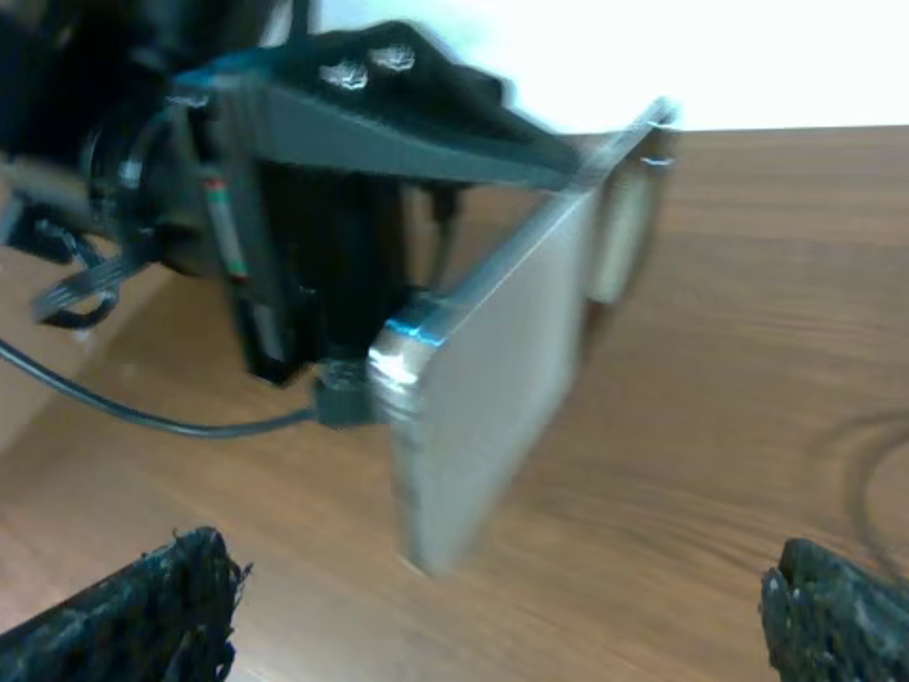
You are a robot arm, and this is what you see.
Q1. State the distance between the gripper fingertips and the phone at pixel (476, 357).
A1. It measures 4.2 cm.

